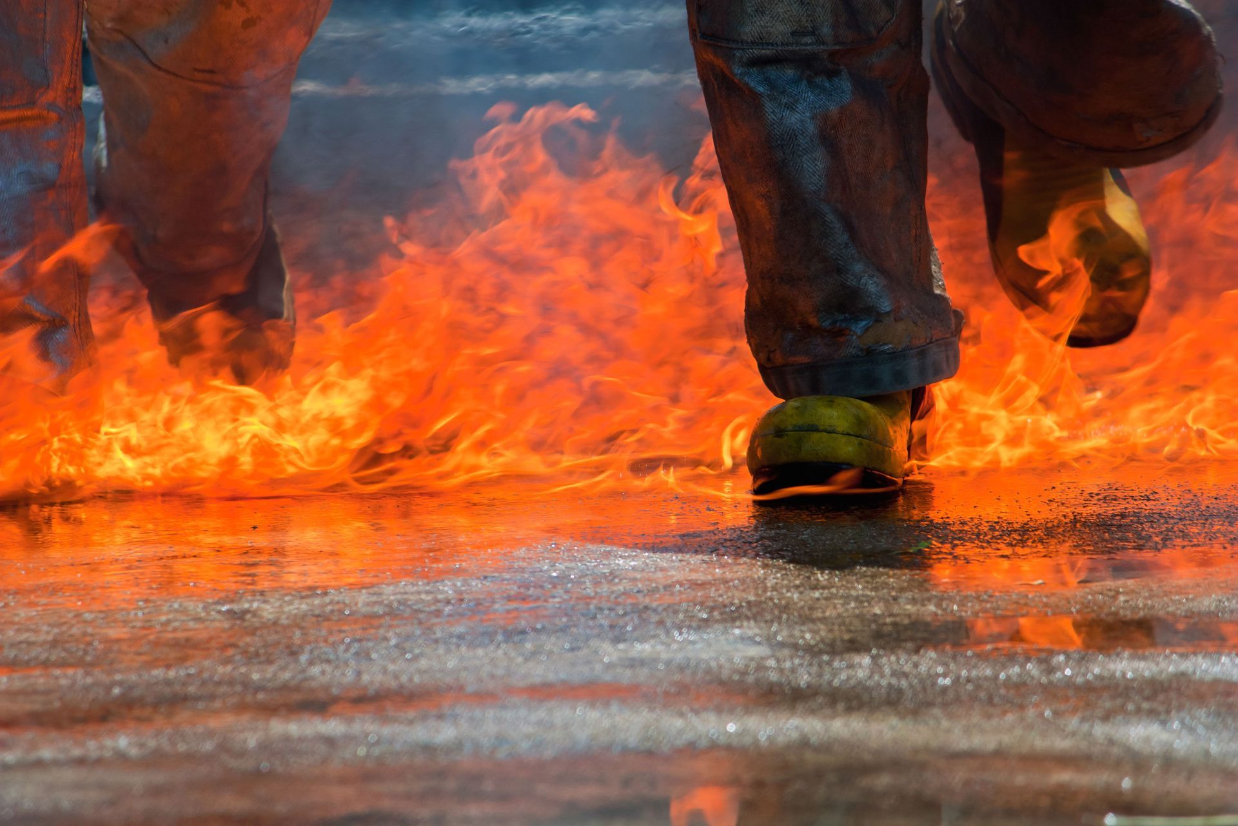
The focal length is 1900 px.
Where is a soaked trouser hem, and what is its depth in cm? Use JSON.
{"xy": [866, 372], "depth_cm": 132.4}
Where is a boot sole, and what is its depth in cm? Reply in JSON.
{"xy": [819, 481], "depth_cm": 127.4}
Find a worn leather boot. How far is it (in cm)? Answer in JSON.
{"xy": [831, 446], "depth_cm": 126.3}
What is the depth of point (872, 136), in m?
1.33
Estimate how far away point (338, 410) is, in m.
1.58
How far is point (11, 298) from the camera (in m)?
1.37
